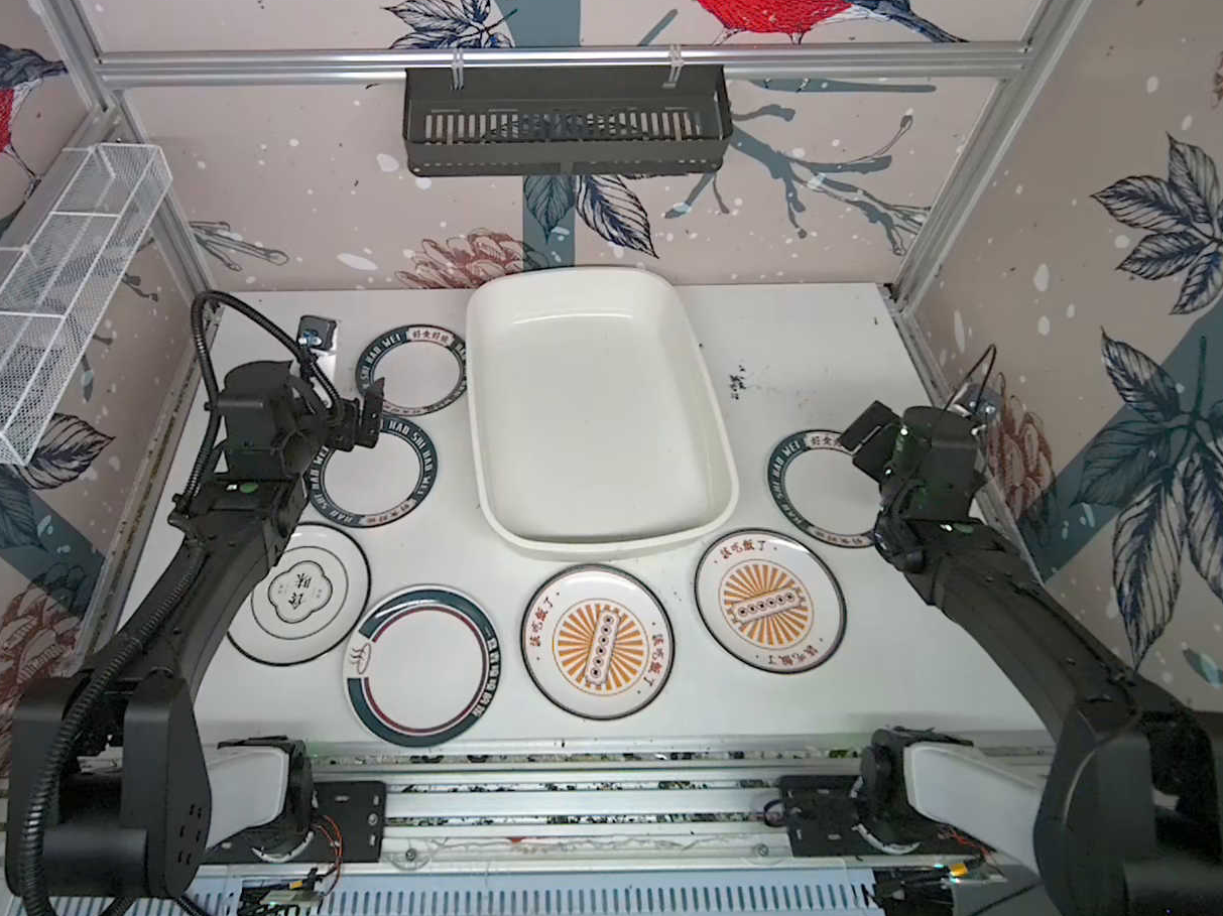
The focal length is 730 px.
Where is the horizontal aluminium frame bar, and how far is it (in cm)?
(664, 64), 92.2 cm
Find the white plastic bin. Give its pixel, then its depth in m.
(600, 426), 1.053 m
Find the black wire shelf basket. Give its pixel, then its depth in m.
(498, 121), 0.957 m
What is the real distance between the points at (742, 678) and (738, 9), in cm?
81.3
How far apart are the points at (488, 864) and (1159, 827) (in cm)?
55.2
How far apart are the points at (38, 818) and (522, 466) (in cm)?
68.9
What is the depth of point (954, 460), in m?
0.65
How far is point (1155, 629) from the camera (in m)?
0.78
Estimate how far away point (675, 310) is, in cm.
111.3
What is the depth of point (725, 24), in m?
0.94
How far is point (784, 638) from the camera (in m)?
0.86
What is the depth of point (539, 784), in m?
0.78
